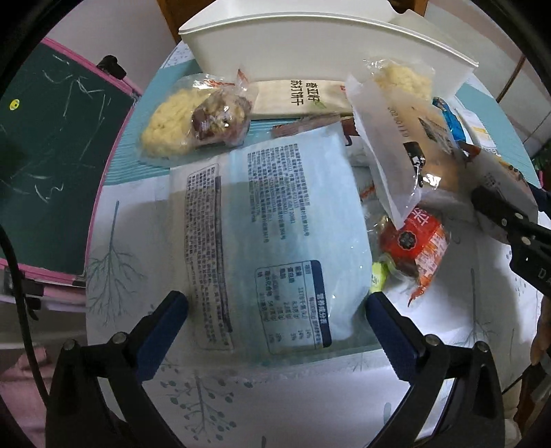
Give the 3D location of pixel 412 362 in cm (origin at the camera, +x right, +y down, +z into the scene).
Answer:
(4.9, 4.6, 5.3)

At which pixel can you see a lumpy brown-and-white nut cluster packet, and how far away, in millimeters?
(220, 116), 135 millimeters

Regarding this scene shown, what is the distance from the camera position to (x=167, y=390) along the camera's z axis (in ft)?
0.372

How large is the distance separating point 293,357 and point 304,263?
0.046m

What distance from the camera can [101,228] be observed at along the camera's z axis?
0.157 m

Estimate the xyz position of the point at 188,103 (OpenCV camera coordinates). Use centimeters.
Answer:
(-7.5, -11.4, 14.9)

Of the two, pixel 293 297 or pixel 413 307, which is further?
pixel 413 307

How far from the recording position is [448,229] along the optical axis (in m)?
0.126

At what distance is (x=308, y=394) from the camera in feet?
0.353

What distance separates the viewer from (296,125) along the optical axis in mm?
148

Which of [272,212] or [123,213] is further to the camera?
[123,213]

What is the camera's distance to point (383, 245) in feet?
0.366

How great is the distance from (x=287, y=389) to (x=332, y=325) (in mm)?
67

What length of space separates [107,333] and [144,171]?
154mm

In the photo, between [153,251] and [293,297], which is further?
[153,251]

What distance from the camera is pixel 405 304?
117 millimetres

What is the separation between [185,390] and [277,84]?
0.885 ft

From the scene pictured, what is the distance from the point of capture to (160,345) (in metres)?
0.071
